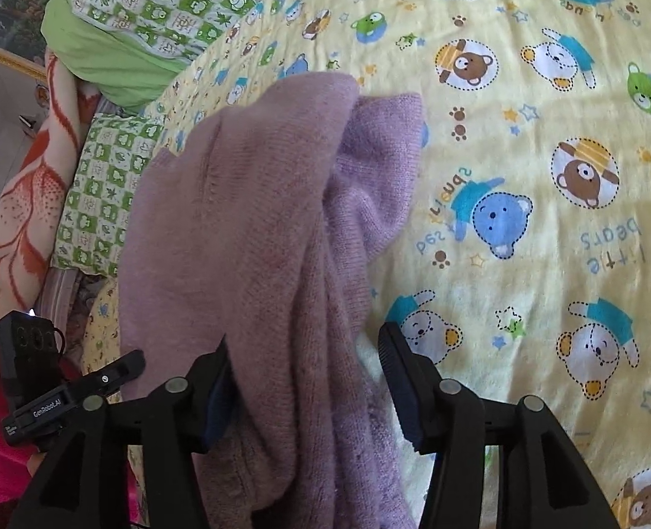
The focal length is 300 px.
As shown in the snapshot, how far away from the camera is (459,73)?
108 mm

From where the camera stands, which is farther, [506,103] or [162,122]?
[162,122]

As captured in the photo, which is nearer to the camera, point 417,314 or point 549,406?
point 549,406

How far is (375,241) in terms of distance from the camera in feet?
0.403

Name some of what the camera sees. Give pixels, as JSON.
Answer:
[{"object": "orange patterned blanket", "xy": [20, 203]}]

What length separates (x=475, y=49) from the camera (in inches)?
3.97

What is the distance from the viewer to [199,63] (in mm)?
335

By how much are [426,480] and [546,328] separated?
76 mm

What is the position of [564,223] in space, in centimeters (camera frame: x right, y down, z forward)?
(9.0, -1.4, 8.5)

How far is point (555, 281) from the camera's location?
0.085m

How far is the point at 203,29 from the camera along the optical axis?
0.298 metres

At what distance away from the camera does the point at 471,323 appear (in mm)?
103

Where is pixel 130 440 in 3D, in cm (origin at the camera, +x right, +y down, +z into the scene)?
(-5.5, 5.2, 6.2)

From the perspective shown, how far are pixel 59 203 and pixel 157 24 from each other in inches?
15.64

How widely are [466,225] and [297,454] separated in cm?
10.3

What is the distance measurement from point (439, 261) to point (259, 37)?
276 millimetres

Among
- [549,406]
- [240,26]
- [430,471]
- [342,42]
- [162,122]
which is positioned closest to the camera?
[549,406]

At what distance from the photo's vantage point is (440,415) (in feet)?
0.230
